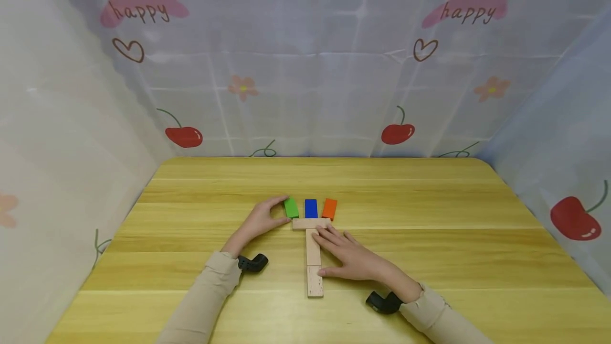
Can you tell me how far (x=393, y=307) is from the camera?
389 mm

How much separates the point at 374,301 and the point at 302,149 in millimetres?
461

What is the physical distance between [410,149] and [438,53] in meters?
0.296

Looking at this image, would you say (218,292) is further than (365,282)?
No

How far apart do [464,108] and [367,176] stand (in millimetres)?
317

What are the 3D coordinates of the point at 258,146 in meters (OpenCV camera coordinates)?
(-0.136, -0.085, 0.692)

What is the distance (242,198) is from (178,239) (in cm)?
17.5

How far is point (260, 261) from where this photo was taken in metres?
0.447

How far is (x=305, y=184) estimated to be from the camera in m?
0.624

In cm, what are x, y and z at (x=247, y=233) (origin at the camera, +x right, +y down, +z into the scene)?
(-11.3, 13.9, 46.0)

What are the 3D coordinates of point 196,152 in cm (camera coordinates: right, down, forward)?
(-32.6, -6.4, 69.5)

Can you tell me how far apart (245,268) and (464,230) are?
498 mm

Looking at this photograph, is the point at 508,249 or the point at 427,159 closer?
the point at 508,249

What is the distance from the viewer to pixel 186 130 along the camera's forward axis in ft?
2.090

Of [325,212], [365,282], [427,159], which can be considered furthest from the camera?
[427,159]

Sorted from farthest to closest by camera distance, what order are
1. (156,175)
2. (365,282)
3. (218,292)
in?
(156,175), (365,282), (218,292)

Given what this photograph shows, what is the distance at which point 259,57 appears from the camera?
0.489 meters

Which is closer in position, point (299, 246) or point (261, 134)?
point (299, 246)

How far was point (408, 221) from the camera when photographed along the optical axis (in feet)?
1.775

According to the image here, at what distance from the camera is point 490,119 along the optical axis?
62.3cm

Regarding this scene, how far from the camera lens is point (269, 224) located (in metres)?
0.496

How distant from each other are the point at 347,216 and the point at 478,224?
12.34 inches

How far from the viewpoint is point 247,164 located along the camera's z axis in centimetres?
69.0
